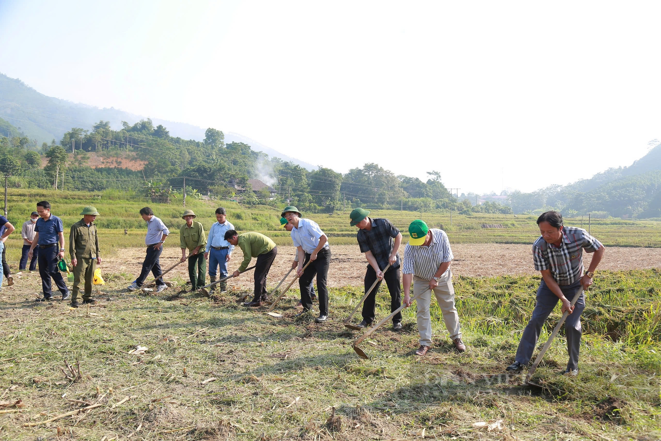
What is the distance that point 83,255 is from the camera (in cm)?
667

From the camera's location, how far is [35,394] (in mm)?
3521

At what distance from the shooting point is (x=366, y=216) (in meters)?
5.34

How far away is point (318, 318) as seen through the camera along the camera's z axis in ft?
19.4

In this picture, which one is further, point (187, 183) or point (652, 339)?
point (187, 183)

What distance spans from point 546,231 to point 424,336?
5.84 ft

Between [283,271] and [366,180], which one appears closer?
[283,271]

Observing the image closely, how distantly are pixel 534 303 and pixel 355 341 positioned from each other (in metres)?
3.73

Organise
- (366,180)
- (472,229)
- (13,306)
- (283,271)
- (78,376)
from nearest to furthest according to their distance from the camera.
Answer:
(78,376), (13,306), (283,271), (472,229), (366,180)

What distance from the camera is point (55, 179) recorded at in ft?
138

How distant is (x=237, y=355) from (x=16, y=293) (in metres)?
5.88

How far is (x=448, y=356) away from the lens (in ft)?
14.6

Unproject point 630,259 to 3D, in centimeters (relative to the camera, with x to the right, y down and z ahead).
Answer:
(1433, 185, 1906)

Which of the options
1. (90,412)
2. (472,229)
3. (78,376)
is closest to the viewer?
(90,412)

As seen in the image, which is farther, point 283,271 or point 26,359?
point 283,271

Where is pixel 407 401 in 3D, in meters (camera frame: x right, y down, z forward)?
(0.66, 1.56, 3.44)

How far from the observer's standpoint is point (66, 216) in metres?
27.9

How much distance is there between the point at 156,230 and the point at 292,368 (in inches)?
196

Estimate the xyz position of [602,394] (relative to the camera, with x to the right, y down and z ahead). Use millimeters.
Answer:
(2294, 1467, 3367)

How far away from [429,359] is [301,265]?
258cm

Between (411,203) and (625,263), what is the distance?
4647cm

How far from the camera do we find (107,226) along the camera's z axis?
28.3 m

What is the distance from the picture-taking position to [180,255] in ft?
55.2
